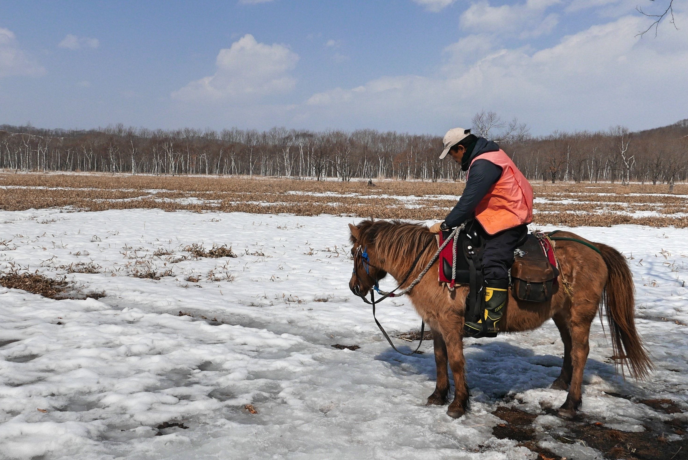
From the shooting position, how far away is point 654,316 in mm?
9036

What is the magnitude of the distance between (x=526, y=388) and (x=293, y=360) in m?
3.02

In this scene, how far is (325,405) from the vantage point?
16.5 ft

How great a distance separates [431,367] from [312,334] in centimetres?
208

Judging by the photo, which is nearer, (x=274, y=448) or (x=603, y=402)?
(x=274, y=448)

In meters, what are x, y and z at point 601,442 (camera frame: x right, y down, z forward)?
(2.48, 2.08, 4.61)

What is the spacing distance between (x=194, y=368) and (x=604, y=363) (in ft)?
19.2

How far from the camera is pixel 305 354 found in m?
6.58

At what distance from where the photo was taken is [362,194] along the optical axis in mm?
42379

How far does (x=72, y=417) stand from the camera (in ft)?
14.3

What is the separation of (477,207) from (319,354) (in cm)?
313

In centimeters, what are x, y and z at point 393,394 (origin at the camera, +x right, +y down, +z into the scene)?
(58, 198, 547)

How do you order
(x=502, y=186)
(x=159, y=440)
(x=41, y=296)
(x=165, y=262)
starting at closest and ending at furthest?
(x=159, y=440)
(x=502, y=186)
(x=41, y=296)
(x=165, y=262)

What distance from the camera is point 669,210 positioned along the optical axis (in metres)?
28.1

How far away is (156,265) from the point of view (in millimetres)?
11869

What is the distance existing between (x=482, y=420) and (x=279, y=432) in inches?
86.5

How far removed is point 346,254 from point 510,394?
8916 millimetres

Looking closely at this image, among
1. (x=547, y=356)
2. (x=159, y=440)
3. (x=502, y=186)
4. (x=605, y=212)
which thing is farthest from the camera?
(x=605, y=212)

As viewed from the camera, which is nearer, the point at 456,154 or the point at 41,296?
the point at 456,154

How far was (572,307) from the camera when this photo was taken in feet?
18.1

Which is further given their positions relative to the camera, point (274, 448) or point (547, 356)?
point (547, 356)

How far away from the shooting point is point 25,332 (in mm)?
6545

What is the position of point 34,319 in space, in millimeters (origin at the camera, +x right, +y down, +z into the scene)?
(-5289, 1531, 7193)
